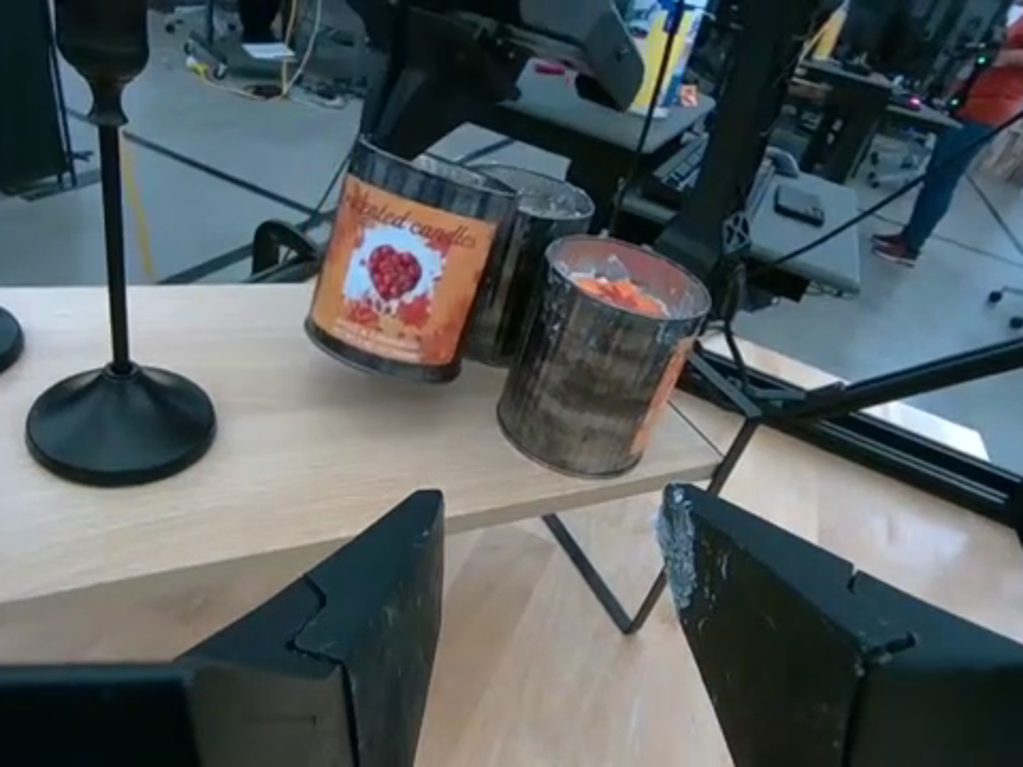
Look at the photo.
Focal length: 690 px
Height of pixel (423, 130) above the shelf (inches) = 4.7
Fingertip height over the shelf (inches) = 5.0
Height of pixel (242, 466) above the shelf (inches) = 0.0
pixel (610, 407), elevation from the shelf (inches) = 1.7
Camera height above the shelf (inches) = 7.9
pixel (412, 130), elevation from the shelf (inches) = 4.6
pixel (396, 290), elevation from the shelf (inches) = 2.6
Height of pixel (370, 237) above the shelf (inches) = 3.2
